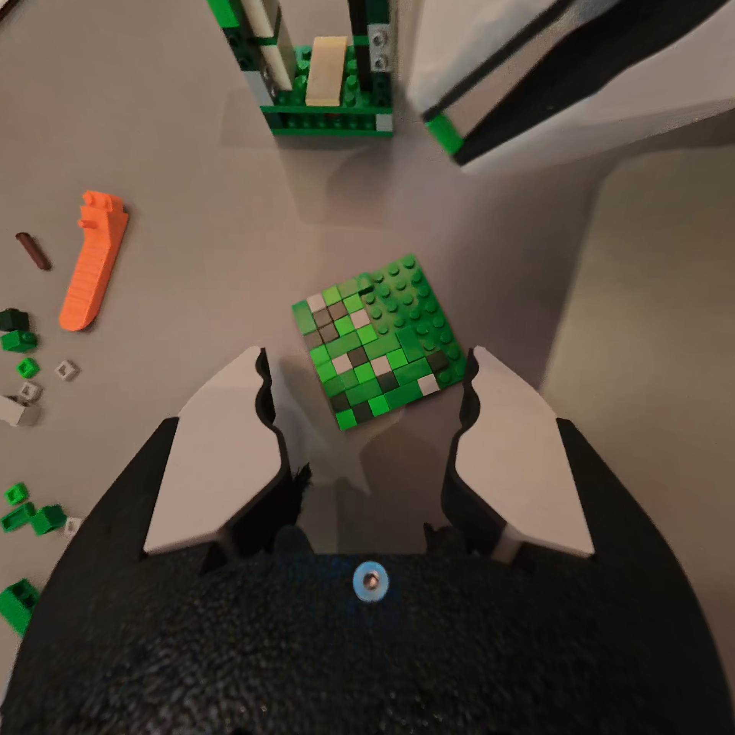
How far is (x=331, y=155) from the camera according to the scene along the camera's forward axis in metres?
0.160

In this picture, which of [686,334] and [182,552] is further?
[686,334]

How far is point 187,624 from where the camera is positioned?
0.045m

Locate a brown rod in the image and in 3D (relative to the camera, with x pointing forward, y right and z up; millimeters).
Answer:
[33, 250], at (165, -179, 62)

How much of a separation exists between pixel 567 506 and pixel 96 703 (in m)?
0.082

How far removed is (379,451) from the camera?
0.469 ft

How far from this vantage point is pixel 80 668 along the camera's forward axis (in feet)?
0.143

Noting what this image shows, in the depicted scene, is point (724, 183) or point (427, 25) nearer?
point (427, 25)

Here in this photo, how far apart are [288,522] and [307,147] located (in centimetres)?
17.6

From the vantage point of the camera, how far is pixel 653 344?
0.136 m

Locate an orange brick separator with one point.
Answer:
(95,266)

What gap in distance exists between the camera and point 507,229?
0.147 metres

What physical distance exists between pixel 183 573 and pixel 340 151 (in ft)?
0.599

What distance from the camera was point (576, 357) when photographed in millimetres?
139

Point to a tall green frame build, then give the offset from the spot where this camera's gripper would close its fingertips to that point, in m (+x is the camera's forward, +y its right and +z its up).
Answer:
(330, 115), offset (0.013, -0.019, 0.119)

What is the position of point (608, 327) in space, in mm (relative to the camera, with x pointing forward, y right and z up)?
(138, 108, 18)

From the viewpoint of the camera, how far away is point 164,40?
17.6 cm

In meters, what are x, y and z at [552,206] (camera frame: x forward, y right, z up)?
(0.146, 0.088, 0.076)

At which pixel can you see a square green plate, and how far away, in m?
(414, 318), 0.143 m

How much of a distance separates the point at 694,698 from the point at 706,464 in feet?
0.430
